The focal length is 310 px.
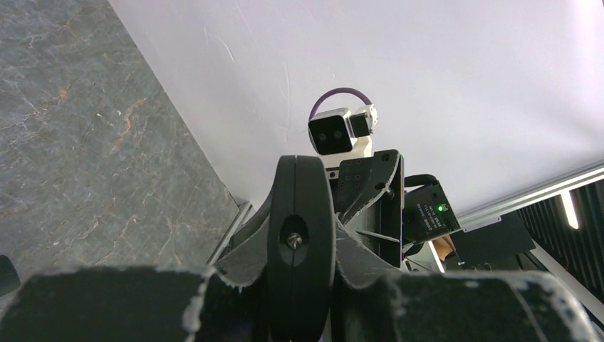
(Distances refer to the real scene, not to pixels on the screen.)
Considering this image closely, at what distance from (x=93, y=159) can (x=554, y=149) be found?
979mm

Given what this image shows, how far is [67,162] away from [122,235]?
12.7 cm

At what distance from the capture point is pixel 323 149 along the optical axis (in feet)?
1.079

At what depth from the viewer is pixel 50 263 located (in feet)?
1.143

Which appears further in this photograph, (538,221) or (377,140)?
(538,221)

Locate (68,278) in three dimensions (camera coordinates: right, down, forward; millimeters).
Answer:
(-27, 12, 34)

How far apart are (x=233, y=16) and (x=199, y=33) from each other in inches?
3.70

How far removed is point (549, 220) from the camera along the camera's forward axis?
3541mm

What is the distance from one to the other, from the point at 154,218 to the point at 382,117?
55.1cm

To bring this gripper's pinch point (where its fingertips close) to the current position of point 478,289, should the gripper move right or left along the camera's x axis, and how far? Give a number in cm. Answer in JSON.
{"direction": "right", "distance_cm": 2.1}

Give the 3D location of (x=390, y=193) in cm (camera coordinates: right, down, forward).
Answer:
(6.7, 1.8, 24.6)

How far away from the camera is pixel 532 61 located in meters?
0.684

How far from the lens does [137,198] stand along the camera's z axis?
0.506 metres

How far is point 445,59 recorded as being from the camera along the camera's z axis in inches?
27.58

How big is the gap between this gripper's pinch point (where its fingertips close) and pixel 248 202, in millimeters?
740

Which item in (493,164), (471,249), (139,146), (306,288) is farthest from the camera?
(471,249)

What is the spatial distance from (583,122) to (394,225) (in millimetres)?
775

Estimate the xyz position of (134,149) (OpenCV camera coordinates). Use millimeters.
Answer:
(-309, -38, 548)

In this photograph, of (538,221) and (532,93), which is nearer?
(532,93)

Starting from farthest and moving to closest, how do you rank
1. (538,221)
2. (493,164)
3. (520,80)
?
(538,221), (493,164), (520,80)

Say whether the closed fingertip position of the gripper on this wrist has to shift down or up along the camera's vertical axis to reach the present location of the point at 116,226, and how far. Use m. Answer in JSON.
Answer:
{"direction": "down", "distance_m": 0.061}

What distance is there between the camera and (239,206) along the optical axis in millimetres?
841

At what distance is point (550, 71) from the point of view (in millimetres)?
688

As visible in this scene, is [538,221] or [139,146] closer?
[139,146]

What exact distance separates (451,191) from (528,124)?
238 mm

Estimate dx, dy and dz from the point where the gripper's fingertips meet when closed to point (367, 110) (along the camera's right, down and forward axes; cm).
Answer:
(6.5, -8.4, 17.2)

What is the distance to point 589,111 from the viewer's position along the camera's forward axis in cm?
71.1
